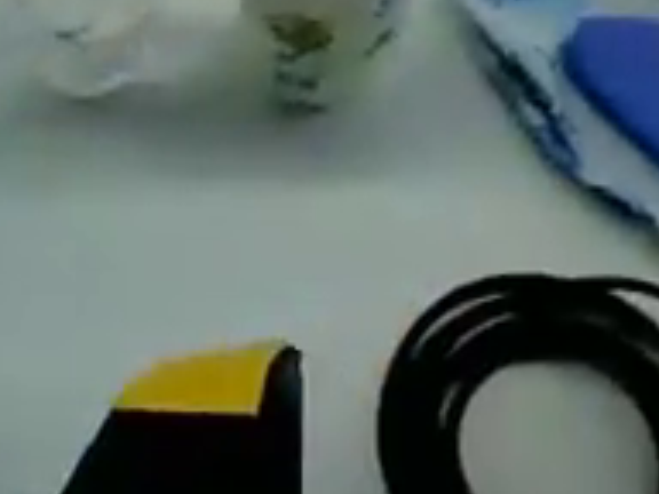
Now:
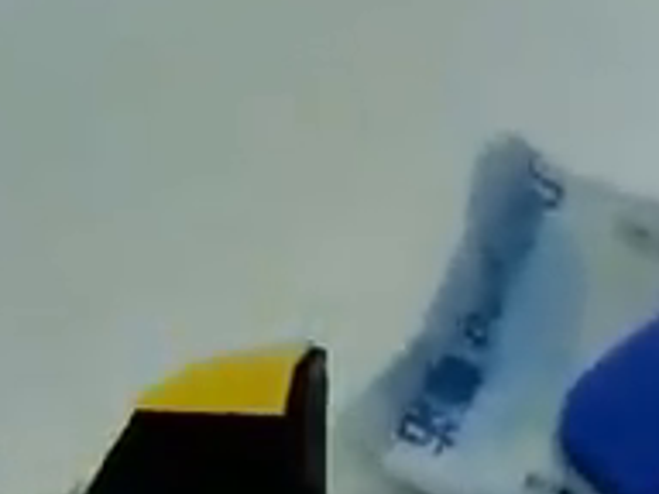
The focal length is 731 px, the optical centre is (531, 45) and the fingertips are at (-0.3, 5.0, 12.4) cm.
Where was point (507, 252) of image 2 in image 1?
out of view
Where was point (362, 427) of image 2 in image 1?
out of view
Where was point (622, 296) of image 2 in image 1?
out of view
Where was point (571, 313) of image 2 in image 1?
out of view
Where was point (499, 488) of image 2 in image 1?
[515, 37]
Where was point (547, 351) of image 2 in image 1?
out of view
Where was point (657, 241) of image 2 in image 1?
out of view
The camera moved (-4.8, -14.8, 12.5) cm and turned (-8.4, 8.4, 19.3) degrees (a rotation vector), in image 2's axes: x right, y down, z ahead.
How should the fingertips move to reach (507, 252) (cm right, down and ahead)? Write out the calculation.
Match in image 1: out of view, so can't triangulate
Estimated depth ≈ 20.0 cm
Right of the camera = (x - centre x) · depth / focal length = (507 - 531) · 20.0 / 731 = -0.7 cm
Down from the camera = (y - centre y) · depth / focal length = (252 - 45) · 20.0 / 731 = 5.7 cm
Offset = (right, down, depth) - fingertips = (-0.7, 5.7, 20.0) - (-0.3, 5.0, 12.4) = (-0.4, 0.7, 7.6) cm
Between the fingers? no
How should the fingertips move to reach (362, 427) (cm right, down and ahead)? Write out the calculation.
Match in image 1: out of view, so can't triangulate
Estimated depth ≈ 16.1 cm
Right of the camera ≈ -4.2 cm
Down from the camera ≈ 9.5 cm
Offset = (right, down, depth) - fingertips = (-4.2, 9.5, 16.1) - (-0.3, 5.0, 12.4) = (-3.9, 4.5, 3.7) cm
Between the fingers? no
